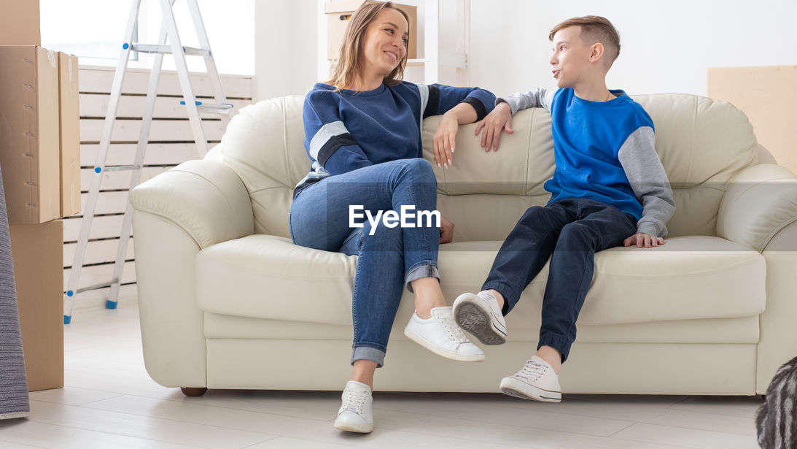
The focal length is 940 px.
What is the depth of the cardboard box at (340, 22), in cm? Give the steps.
Endpoints: (327, 30), (417, 28)
True size ≈ 38.2 cm
Size in pixels = √((417 − 327)² + (30 − 28)²) = 90 px
Depth = focal length × true size / size in pixels = 940 × 38.2 / 90 = 399.0 cm
